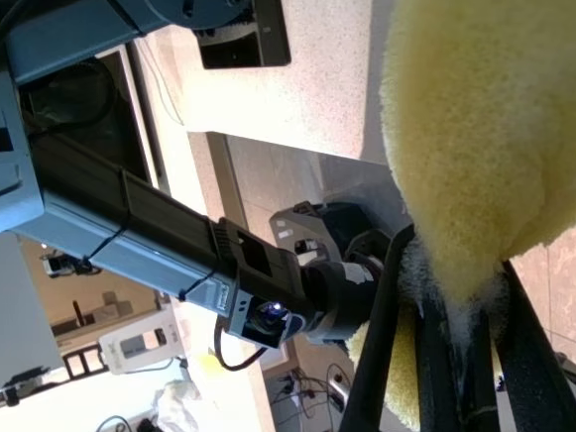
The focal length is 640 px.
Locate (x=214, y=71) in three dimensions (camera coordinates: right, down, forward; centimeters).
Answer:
(-10.9, -22.1, 103.4)

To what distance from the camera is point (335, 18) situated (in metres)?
0.67

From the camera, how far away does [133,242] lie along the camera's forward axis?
0.52 meters

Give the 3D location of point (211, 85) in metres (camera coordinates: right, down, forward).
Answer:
(-0.117, -0.205, 1.061)

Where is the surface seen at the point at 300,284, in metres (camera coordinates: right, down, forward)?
(0.013, 0.070, 0.647)

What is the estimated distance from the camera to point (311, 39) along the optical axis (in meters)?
0.73

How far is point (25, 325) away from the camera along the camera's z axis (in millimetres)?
1659

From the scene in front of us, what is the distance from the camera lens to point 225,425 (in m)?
1.73

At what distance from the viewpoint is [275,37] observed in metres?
0.80

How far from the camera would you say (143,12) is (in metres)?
0.39

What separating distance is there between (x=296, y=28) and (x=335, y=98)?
10.3 cm

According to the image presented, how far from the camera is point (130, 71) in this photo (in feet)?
4.60

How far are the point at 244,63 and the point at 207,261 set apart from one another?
43.0 centimetres

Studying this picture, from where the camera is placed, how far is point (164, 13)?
14.90 inches
